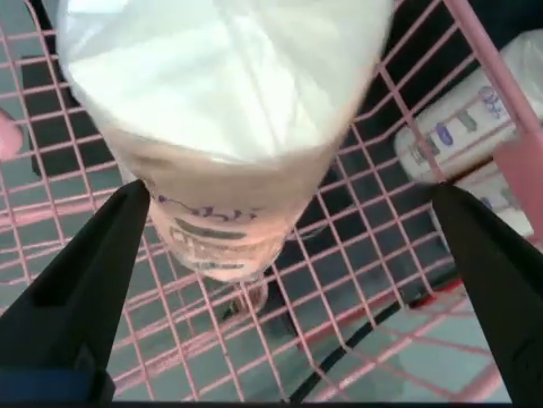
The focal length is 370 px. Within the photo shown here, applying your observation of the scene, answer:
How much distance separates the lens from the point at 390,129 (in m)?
0.408

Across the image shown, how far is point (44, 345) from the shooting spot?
2.60 inches

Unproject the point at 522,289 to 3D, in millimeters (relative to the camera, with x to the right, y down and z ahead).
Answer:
(56, 19, 83)

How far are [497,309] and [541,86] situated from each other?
265 millimetres

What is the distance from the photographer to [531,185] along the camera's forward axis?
0.192 metres

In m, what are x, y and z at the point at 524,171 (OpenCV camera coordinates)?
(0.131, -0.017, 0.194)

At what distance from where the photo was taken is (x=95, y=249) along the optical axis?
0.093 m

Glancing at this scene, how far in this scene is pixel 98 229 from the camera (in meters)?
0.098

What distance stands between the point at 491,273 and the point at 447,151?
29.4cm

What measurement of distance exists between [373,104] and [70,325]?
42.6cm

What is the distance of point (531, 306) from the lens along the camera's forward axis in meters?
0.080

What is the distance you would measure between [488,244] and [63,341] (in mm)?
101

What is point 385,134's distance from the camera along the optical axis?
16.12 inches

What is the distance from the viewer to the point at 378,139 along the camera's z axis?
40.8 centimetres

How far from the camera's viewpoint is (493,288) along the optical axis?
0.093m

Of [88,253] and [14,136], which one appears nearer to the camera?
[88,253]

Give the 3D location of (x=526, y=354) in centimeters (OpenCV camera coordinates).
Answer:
(5.6, 3.3, 8.2)

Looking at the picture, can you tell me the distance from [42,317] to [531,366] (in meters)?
0.102
